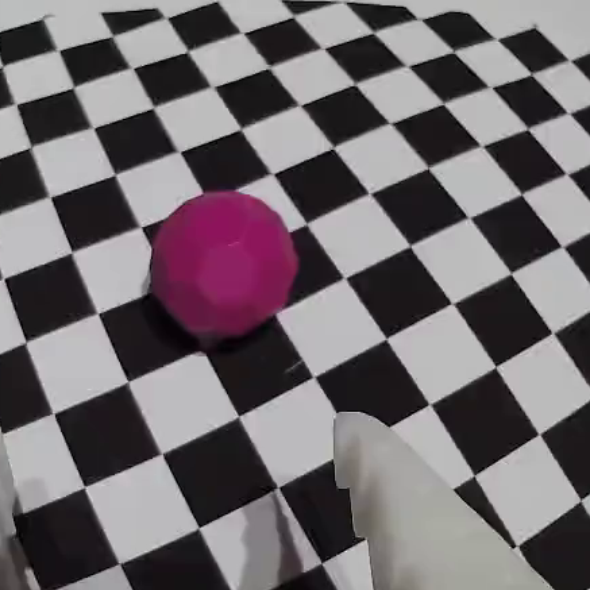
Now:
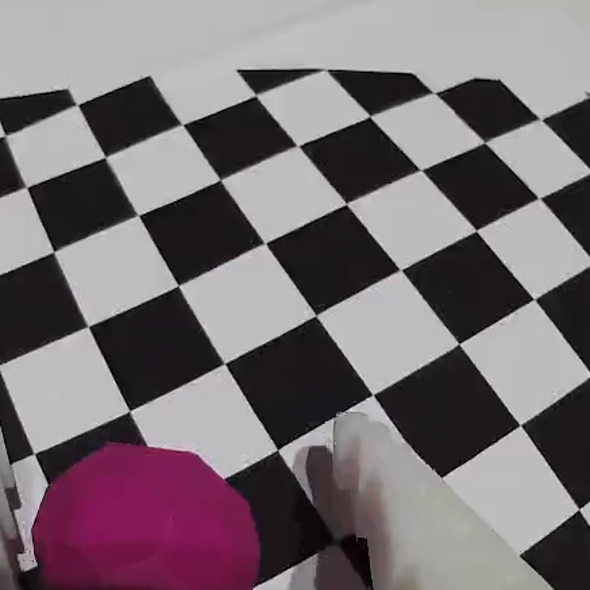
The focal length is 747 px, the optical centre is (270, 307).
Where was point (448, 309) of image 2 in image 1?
[423, 149]
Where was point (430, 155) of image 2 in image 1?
[414, 59]
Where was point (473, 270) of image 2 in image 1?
[441, 128]
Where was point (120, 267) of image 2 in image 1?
[202, 118]
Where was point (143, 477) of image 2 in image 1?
[232, 202]
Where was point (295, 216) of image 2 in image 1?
[321, 91]
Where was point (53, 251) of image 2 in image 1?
[154, 108]
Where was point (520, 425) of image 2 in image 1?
[471, 220]
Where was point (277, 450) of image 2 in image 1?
[308, 225]
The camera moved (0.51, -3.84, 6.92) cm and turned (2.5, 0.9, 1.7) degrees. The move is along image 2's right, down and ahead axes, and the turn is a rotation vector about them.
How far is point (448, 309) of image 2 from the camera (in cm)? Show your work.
Same point in image 1: (423, 149)
Lens distortion: too large to triangulate
Estimated depth ≈ 14.2 cm
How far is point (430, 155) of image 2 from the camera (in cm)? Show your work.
Same point in image 1: (414, 59)
Lens distortion: too large to triangulate
Estimated depth ≈ 16.4 cm
